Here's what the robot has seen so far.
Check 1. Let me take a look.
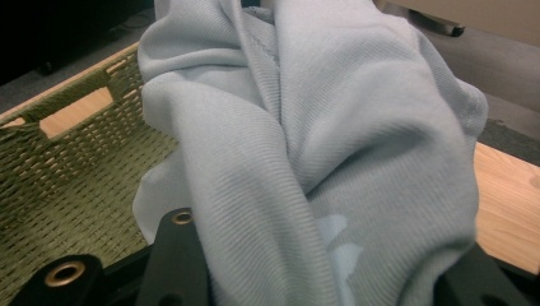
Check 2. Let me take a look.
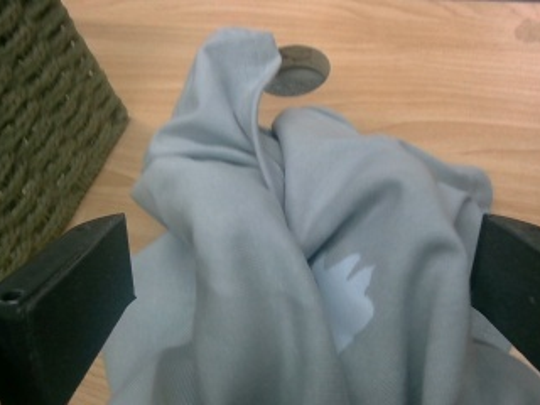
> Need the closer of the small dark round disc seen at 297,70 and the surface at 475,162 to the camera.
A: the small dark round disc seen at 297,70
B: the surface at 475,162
B: the surface at 475,162
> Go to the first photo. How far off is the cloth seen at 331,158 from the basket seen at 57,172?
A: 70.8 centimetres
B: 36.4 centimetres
B: 36.4 centimetres
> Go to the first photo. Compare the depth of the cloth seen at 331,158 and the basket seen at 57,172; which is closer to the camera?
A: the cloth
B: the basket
A: the cloth
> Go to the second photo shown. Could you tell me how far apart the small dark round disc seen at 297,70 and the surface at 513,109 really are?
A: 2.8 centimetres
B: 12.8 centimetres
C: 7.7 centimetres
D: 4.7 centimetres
B: 12.8 centimetres
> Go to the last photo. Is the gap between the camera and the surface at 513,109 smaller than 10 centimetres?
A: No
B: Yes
A: No
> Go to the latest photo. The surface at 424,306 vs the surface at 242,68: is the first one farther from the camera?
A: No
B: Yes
A: No
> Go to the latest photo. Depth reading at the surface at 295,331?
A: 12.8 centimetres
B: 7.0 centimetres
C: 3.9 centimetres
B: 7.0 centimetres
